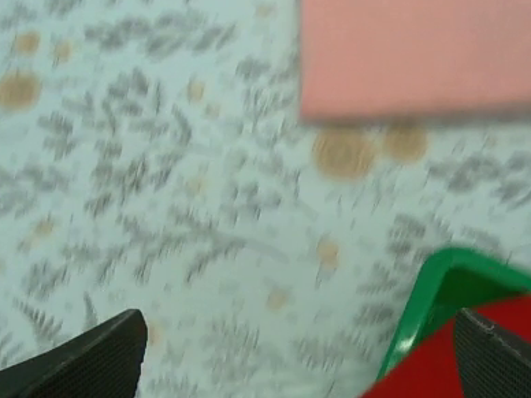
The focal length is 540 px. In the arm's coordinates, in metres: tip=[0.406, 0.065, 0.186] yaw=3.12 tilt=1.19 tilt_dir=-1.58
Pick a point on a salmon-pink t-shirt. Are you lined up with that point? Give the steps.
Salmon-pink t-shirt: pixel (434, 15)
Where the gripper would land, going straight down: (304, 376)
Offset right in the image ≈ 0.080 m
Offset up in the image ≈ 0.221 m
Image right, in the arm's axes = (cos(yaw), sin(yaw)) = (cos(3.12), sin(3.12)) = (-1.000, 0.022)
Image up, in the arm's axes = (-sin(yaw), cos(yaw)) = (-0.022, -1.000)
Move = offset right × image right + offset up × image up = 0.080 × (-1.000, 0.022) + 0.221 × (-0.022, -1.000) = (-0.085, -0.219) m
New position = tip + move = (0.406, 0.065) + (-0.085, -0.219) = (0.321, -0.154) m
Length of the move = √((-0.085)² + (-0.219)²) = 0.235 m
Lined up (within 0.02 m)? 0.235 ≥ 0.02, so no
